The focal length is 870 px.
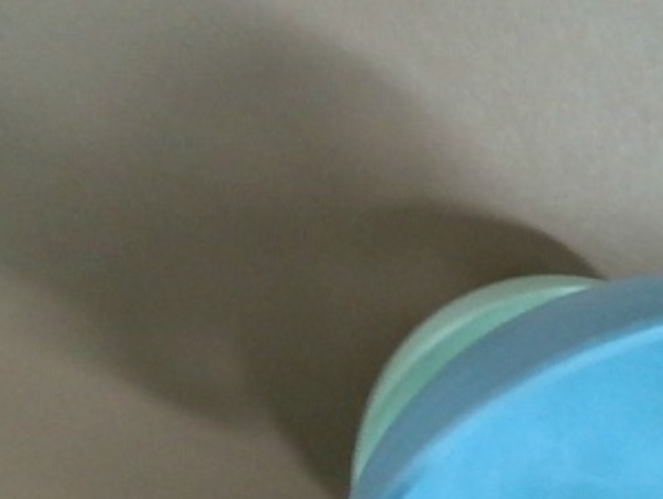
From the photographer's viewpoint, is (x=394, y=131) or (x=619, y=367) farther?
(x=394, y=131)

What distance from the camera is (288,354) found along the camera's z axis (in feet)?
1.035

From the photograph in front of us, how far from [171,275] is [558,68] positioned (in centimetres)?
14.7

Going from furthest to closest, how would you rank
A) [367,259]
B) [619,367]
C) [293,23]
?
[367,259] > [293,23] > [619,367]

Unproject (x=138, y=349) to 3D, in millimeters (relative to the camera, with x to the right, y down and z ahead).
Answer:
(-68, 36, 311)

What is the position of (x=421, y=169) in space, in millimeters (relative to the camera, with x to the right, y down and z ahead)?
(31, -26, 298)

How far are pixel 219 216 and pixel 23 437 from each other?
0.365 ft

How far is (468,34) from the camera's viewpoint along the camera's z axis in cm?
28.6

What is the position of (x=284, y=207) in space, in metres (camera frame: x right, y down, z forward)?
(-0.016, -0.013, 0.299)

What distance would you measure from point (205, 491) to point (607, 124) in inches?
7.85

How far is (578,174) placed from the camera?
301 millimetres

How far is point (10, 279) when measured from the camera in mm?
301

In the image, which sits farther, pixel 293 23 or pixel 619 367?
pixel 293 23

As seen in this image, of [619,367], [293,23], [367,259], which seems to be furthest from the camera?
[367,259]

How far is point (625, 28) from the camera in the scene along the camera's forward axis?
0.943ft

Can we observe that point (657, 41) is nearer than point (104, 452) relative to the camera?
Yes

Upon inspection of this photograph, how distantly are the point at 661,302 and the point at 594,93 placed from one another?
0.585ft

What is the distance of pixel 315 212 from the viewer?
0.985 ft

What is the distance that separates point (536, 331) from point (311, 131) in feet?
0.546

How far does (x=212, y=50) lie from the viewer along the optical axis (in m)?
0.283

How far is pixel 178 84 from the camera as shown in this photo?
0.935 ft

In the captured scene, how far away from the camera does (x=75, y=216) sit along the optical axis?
0.970ft

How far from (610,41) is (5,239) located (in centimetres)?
21.0
